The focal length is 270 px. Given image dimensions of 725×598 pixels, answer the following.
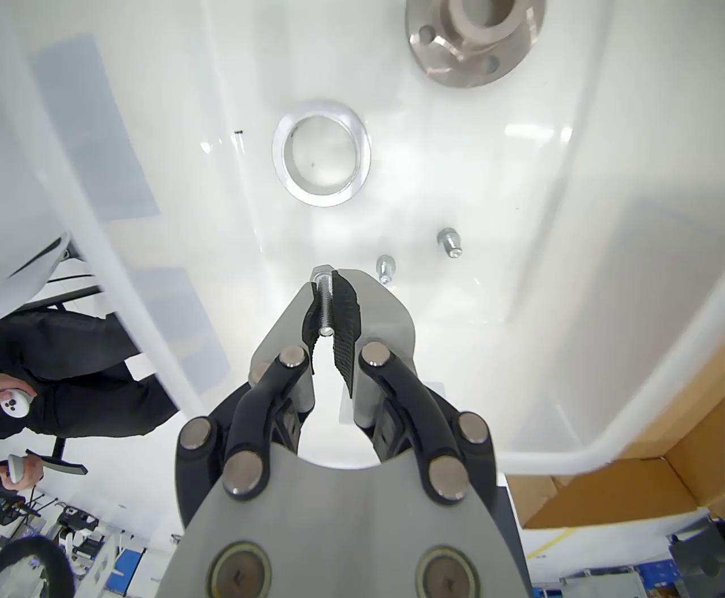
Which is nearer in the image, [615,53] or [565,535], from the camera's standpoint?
[615,53]

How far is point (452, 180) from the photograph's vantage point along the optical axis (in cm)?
14.5

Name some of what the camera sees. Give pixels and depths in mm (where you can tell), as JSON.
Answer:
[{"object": "flange", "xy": [475, 34], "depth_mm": 91}, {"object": "metal ring", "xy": [321, 152]}, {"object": "white tray", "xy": [566, 238], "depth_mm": 156}, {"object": "threaded bolt", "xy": [324, 306], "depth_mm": 127}]

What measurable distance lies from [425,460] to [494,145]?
0.476 feet

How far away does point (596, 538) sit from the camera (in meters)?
2.70

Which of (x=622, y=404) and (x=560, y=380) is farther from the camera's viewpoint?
(x=560, y=380)

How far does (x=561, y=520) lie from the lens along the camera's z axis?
0.26 metres

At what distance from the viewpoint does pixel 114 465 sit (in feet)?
8.86

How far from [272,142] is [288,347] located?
0.373ft

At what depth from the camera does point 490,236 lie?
0.525 feet

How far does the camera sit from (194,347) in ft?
0.82

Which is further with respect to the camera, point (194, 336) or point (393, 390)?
point (194, 336)

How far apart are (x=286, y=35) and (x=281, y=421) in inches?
6.22

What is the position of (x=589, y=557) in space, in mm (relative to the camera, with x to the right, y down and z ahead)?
(3283, 3567, 3138)

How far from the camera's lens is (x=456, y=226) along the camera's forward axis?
0.523ft

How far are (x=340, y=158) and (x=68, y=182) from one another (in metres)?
0.11

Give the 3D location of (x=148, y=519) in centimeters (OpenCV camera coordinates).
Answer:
(-277.0, 318.3, 358.1)

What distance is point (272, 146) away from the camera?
0.13 metres
